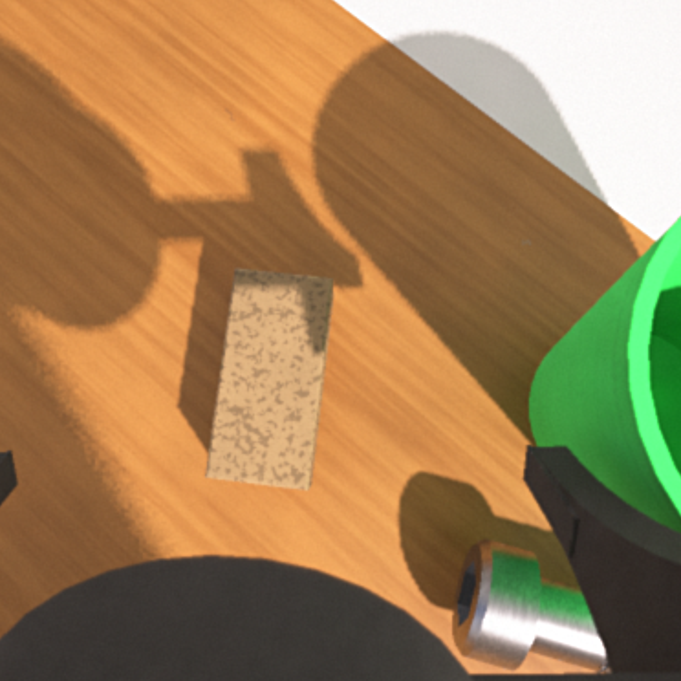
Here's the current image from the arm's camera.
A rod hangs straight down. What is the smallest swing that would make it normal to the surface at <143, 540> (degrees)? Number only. 0
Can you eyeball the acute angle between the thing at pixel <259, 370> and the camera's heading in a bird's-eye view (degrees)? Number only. 6
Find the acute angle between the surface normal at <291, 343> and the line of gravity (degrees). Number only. 0
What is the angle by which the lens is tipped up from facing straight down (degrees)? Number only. 10
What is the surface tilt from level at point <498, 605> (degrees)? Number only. 8
